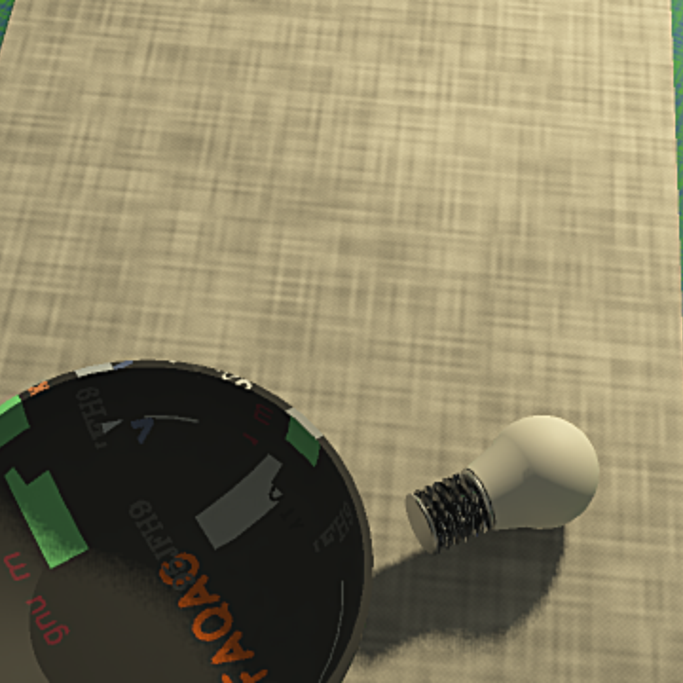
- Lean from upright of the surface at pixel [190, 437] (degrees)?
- 45°
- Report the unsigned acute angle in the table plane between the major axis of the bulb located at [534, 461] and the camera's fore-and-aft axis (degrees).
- 60°
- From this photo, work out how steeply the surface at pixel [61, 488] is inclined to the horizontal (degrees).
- 34°
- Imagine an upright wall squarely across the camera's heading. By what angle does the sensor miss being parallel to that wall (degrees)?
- 57°
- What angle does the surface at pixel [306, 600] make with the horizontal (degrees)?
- 35°
